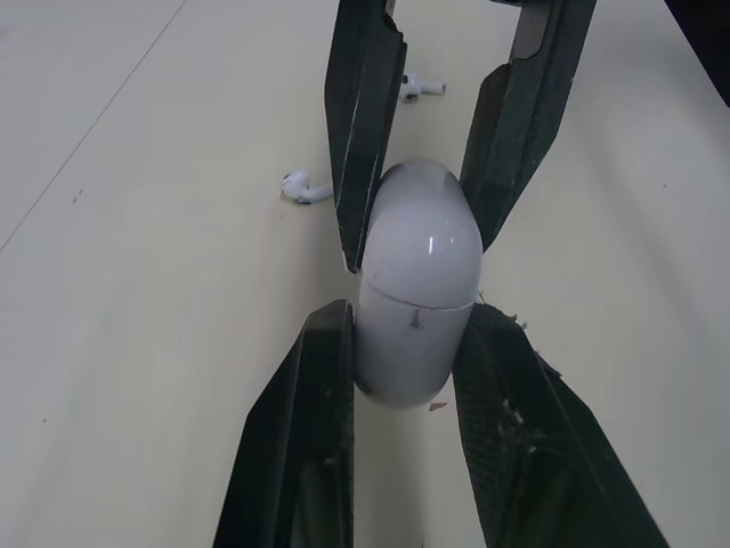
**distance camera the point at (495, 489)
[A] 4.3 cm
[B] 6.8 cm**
[B] 6.8 cm

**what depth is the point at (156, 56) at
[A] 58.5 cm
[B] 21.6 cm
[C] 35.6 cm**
[C] 35.6 cm

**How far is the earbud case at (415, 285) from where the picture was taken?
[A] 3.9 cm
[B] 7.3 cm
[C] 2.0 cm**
[B] 7.3 cm

